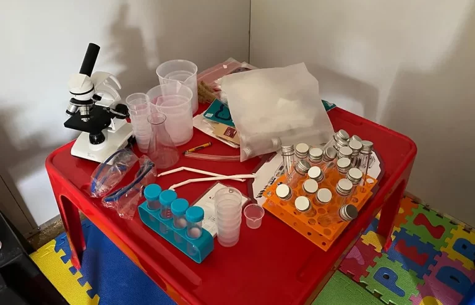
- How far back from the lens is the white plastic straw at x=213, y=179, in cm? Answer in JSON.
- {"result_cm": 136.6}
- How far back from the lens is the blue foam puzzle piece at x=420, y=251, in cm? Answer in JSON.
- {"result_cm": 166.7}
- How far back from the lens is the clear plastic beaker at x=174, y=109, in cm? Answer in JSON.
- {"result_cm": 142.5}
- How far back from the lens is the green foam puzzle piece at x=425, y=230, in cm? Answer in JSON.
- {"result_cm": 172.4}
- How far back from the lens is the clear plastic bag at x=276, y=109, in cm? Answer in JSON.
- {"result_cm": 146.3}
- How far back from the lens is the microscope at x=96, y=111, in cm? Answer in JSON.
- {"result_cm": 136.1}
